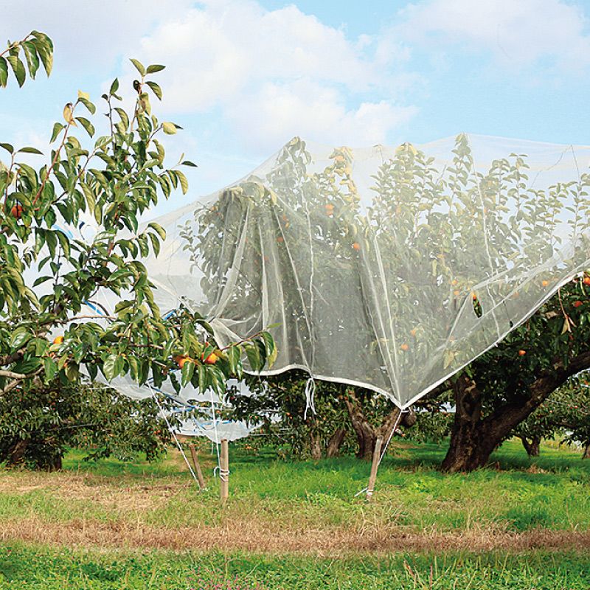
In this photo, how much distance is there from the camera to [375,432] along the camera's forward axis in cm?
890

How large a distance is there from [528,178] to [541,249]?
0.50 m

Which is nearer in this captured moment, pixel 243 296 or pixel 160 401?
pixel 243 296

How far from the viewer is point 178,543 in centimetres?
438

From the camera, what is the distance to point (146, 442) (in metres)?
9.49

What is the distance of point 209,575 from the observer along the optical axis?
3492mm

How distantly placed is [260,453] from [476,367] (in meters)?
5.05

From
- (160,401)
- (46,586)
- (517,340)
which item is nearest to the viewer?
(46,586)

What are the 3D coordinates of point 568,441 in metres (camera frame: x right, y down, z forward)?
(3.98, 2.13, 10.17)

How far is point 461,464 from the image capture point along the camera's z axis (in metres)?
7.62

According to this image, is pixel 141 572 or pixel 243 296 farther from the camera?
pixel 243 296

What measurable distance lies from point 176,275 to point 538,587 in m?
2.65

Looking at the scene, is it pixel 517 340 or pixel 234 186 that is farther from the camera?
pixel 517 340

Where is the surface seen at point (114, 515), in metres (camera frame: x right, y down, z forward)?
(-1.42, 1.74, 5.54)

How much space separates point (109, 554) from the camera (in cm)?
403

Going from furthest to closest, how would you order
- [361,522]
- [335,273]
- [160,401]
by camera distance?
[160,401] → [361,522] → [335,273]

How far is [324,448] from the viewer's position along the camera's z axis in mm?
10352

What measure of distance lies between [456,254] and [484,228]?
0.76 feet

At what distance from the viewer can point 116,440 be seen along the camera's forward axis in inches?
369

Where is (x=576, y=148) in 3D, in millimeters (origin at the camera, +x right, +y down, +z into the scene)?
(1689, -879, 4207)

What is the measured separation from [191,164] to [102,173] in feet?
1.37

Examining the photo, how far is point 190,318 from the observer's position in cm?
315

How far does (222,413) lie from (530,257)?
4465 millimetres
